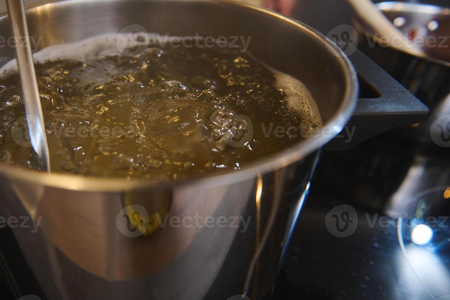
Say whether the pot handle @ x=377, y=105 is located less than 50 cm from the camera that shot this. yep
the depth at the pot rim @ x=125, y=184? 23.6 cm
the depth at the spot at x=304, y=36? 40.2 cm
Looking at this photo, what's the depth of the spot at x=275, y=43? 43.8 cm
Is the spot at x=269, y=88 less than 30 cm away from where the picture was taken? nope
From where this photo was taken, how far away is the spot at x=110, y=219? 25.6 cm
